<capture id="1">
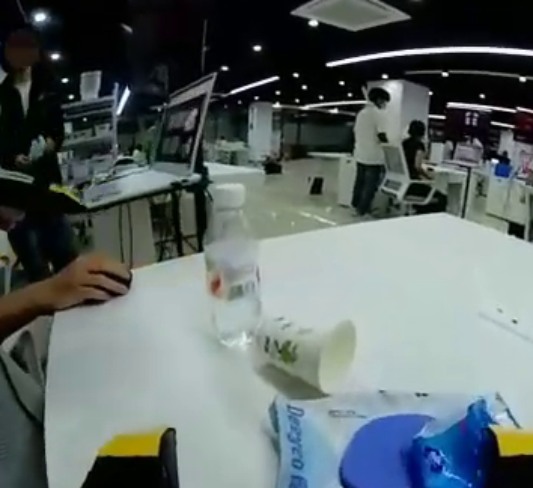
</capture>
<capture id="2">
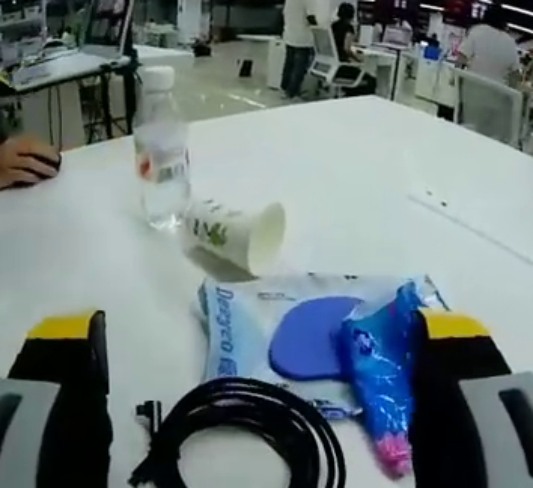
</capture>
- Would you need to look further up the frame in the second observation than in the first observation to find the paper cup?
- yes
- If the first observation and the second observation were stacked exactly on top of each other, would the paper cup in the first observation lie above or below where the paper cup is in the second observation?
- below
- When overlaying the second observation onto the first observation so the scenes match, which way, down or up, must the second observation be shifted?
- down
